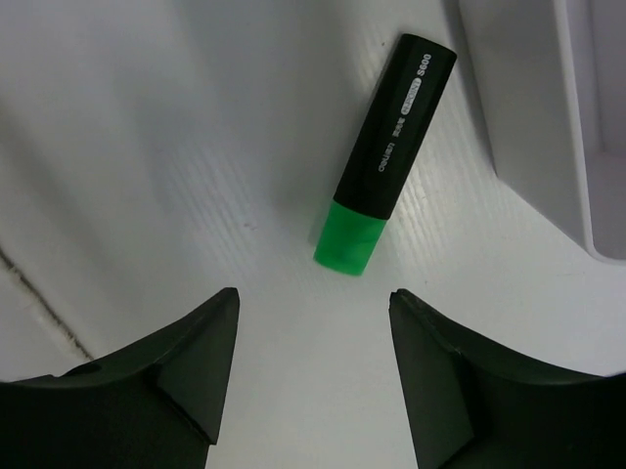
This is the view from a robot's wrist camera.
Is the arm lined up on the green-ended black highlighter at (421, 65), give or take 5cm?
No
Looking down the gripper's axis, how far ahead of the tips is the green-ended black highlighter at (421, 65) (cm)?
6.4cm
